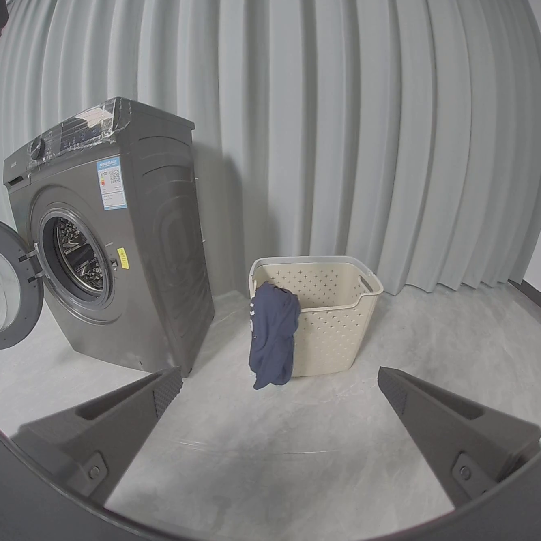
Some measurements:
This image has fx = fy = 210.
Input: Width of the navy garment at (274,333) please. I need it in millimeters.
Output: Looks like 107 millimeters.
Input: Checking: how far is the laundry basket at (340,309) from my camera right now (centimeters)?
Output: The depth is 55.0 centimeters.
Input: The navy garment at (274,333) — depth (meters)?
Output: The depth is 0.484 meters.
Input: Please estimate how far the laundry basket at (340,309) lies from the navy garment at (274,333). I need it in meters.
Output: My estimate is 0.195 meters.
